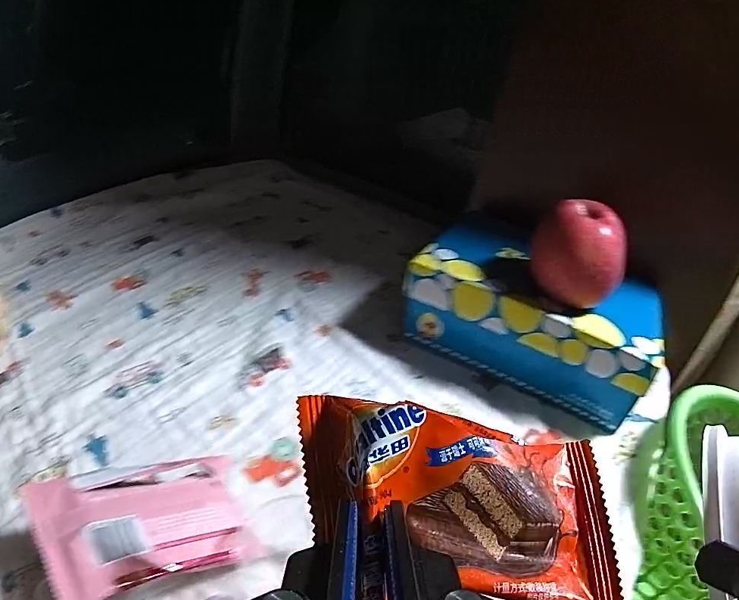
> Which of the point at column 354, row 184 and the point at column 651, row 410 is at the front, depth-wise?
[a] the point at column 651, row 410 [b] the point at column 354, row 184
a
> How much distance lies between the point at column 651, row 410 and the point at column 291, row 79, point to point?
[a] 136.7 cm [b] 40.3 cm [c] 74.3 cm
c
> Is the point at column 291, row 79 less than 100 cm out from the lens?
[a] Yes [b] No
a
